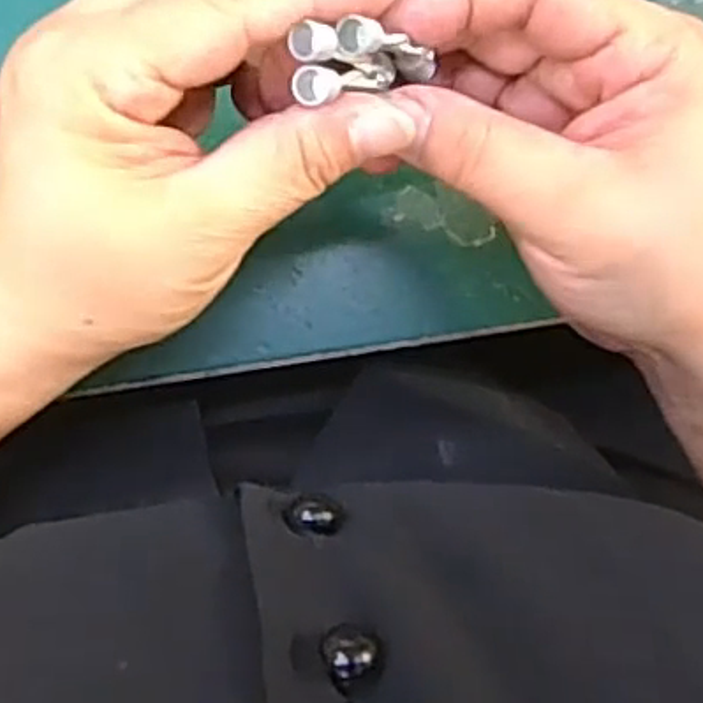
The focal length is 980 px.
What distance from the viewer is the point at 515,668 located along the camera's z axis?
18.9 centimetres

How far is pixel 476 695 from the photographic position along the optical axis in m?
0.183

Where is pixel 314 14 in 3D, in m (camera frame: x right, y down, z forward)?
(-0.008, -0.073, 0.203)

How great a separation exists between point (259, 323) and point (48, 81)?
0.405ft

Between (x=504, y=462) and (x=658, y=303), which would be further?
(x=504, y=462)

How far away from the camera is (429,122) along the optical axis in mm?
224

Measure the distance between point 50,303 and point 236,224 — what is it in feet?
0.144

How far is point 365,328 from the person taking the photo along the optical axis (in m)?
0.307

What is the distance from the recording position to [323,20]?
0.205 metres

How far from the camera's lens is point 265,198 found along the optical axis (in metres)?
0.214

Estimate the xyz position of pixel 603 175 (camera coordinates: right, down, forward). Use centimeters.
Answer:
(5.7, -4.0, 21.7)

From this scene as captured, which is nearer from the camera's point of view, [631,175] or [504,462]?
[631,175]

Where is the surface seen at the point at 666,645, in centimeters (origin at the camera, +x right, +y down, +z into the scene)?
(6.0, 5.5, 19.8)

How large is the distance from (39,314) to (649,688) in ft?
0.467

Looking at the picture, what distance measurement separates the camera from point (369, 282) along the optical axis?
1.005 ft

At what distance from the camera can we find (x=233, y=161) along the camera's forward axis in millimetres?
212

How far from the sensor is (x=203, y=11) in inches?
7.64

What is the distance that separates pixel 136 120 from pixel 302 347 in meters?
0.117

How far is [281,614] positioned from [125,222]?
84 millimetres
